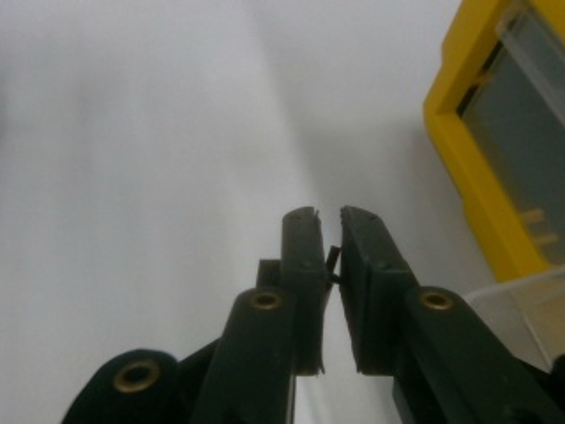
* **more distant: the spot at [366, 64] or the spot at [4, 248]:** The spot at [366, 64]
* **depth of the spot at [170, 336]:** 7.9 in
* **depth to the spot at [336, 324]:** 8.1 in
